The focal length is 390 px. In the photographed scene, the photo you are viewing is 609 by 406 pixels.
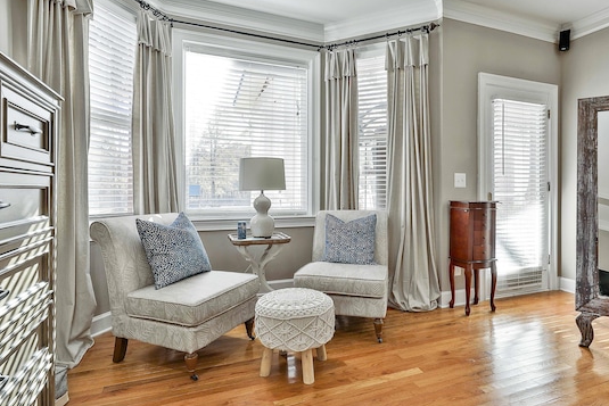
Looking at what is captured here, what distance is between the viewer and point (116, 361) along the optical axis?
2.51m

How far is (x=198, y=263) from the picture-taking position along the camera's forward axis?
2.77m

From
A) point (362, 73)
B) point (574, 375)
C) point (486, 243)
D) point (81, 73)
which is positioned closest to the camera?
point (574, 375)

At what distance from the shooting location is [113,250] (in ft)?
8.02

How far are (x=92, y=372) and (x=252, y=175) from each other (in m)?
1.64

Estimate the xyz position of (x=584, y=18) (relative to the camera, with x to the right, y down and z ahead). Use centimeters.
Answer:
(275, -181, 357)

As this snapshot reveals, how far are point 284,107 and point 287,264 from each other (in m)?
1.58

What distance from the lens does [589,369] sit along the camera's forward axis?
2.25 metres

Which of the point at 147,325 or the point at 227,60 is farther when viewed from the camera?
the point at 227,60

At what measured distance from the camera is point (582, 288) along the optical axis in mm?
2566

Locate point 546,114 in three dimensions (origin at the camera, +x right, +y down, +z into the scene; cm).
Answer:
(251, -92, 382)

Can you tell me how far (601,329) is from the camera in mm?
2854

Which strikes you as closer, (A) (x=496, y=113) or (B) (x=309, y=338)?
(B) (x=309, y=338)

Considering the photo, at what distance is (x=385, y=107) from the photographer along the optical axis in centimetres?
372

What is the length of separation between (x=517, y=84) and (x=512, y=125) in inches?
15.9

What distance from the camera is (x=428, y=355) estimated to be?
8.23ft

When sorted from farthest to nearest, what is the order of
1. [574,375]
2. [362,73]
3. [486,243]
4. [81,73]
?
[362,73] → [486,243] → [81,73] → [574,375]

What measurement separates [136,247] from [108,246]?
16 centimetres

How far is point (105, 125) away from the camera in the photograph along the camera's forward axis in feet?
9.84

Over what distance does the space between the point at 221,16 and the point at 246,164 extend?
4.88 feet

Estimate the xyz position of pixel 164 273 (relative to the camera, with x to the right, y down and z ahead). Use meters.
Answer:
(-0.87, 0.44, 2.50)

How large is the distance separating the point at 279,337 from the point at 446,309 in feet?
6.16
